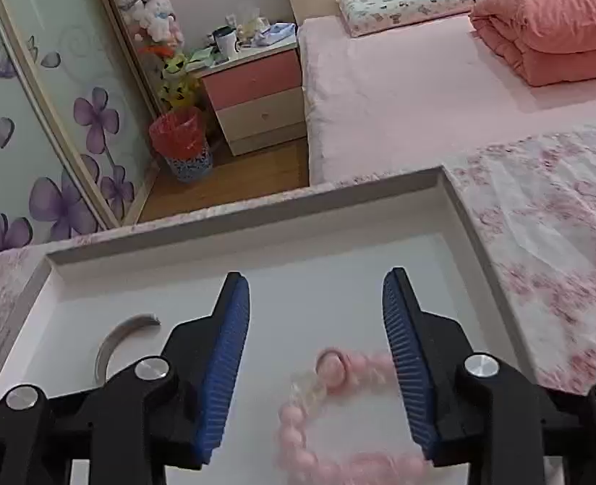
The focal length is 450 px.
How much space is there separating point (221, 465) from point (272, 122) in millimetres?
1895

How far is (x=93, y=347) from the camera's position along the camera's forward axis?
0.293 metres

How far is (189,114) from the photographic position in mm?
2013

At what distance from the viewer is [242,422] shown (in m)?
0.222

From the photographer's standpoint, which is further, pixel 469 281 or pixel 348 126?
pixel 348 126

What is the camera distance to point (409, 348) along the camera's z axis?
9.3cm

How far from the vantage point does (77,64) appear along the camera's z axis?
161.9 cm

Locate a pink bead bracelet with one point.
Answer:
[347,432]

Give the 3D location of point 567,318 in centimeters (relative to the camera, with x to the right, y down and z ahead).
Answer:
(14.1, 4.5, 20.5)

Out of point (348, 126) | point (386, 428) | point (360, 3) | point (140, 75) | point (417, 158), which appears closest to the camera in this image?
point (386, 428)

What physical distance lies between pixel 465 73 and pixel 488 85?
4.23 inches

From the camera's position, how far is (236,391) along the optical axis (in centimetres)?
23.9

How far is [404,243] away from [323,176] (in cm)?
69.6

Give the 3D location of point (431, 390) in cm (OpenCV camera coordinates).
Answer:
(2.4, 2.8, 7.8)

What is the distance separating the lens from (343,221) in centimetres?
30.4

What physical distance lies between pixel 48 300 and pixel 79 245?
2.18 inches

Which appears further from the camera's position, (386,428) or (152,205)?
(152,205)

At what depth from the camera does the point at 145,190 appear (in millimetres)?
2066
